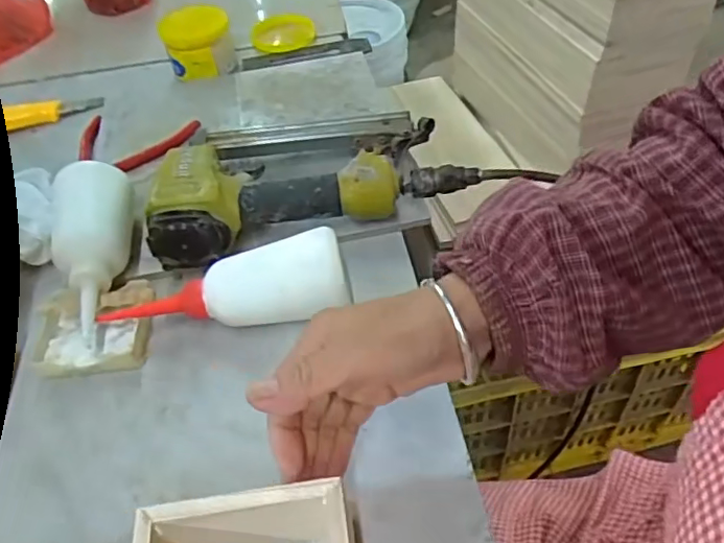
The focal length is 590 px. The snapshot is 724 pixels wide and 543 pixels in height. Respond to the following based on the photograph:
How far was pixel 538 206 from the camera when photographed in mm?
290

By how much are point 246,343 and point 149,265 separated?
0.12 meters

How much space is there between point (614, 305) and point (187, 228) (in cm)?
30.1

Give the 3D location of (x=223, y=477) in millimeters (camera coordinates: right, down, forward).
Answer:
(-87, 129, 367)

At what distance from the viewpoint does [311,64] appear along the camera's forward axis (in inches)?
26.61

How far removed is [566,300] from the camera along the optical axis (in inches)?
11.00

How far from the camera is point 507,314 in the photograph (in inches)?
11.37

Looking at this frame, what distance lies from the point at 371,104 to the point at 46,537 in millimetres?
471

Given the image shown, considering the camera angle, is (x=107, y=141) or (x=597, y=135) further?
(x=107, y=141)

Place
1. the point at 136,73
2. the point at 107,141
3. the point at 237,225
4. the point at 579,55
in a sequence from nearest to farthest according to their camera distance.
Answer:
the point at 237,225 < the point at 579,55 < the point at 107,141 < the point at 136,73

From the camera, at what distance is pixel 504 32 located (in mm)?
615

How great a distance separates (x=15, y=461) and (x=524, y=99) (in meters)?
0.54

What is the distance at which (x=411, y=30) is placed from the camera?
2060mm

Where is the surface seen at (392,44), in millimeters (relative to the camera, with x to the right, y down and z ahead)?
(70, -526, 1363)

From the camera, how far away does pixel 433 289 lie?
0.964ft

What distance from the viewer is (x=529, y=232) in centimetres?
28.5

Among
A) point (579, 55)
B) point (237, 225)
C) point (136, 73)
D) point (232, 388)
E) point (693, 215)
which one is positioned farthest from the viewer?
point (136, 73)

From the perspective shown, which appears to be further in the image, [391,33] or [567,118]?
[391,33]

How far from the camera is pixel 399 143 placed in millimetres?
526

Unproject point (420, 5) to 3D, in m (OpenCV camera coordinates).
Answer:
(0.216, -0.982, 2.172)

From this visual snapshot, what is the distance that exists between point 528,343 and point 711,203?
0.11 metres

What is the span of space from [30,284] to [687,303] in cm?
44.7

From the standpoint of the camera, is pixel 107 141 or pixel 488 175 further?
pixel 107 141
